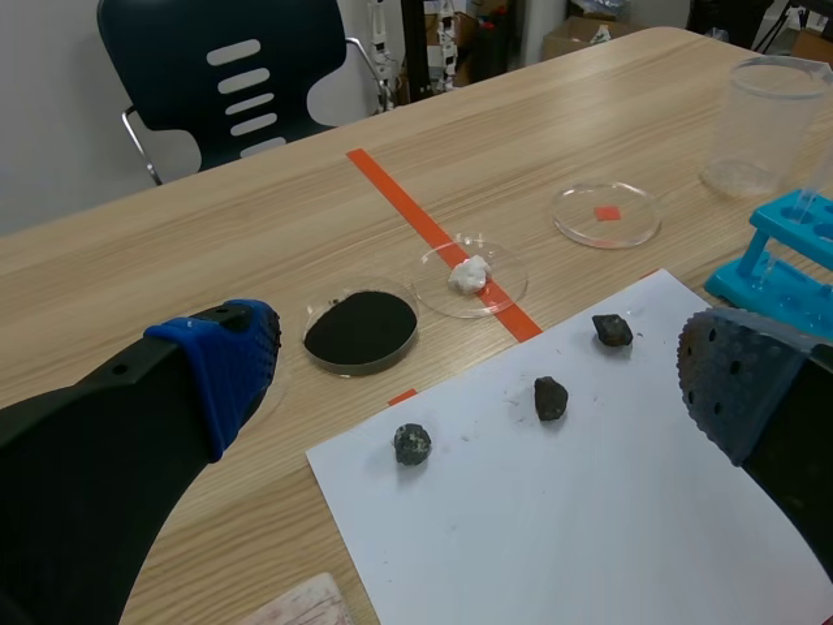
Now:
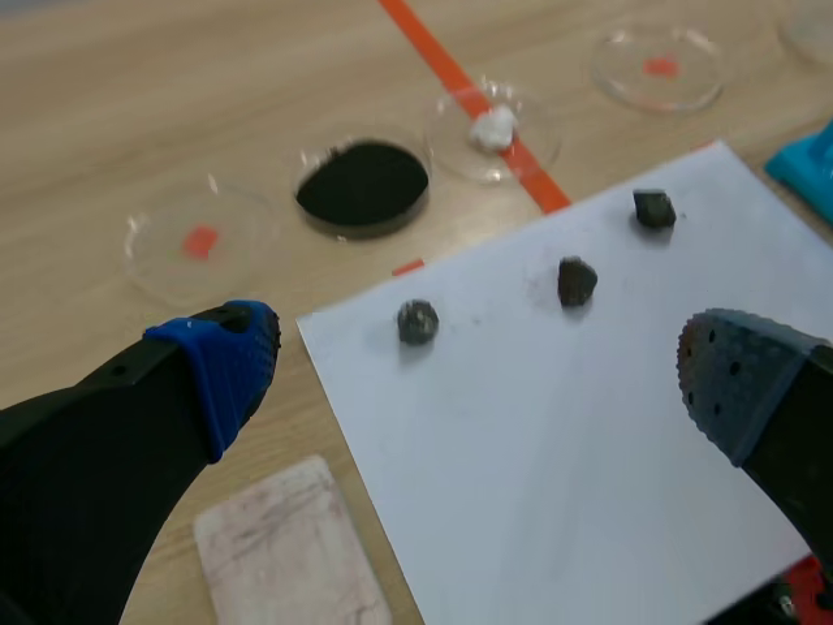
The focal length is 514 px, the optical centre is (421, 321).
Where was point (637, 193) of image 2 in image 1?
[595, 318]
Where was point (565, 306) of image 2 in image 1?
[543, 421]
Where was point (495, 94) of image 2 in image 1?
[469, 246]
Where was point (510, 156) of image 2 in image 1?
[486, 296]
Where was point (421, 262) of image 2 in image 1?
[413, 391]
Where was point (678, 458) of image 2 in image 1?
[659, 555]
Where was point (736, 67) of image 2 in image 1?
[669, 208]
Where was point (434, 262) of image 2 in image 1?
[425, 390]
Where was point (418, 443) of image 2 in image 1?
[417, 556]
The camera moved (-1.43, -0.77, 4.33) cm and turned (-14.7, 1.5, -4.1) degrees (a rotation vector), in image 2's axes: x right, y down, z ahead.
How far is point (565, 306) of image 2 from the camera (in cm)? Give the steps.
Same point in image 1: (543, 421)
Lens distortion: small
Corrected for the turn = (543, 421) rotated by (14.7, -1.5, 4.1) degrees = (524, 296)
Parallax in x = 524 - 565 = -41 px
Pixels from centre = 524 - 421 = 103 px
Depth = (focal length * move right - pixels from centre * move ahead) / parallax = (514 * (-1.43) - 103 * 4.33) / (-41) = (-735.02 - 445.99) / (-41) = -1181.01 / (-41) = 28.8 cm
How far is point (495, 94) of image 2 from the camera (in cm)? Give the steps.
Same point in image 1: (469, 246)
Lens distortion: small
Corrected for the turn = (469, 246) rotated by (14.7, -1.5, 4.1) degrees = (469, 107)
Parallax in x = 469 - 495 = -26 px
Pixels from centre = 469 - 421 = 48 px
Depth = (focal length * move right - pixels from centre * move ahead) / parallax = (514 * (-1.43) - 48 * 4.33) / (-26) = (-735.02 - 207.84) / (-26) = -942.86 / (-26) = 36.3 cm
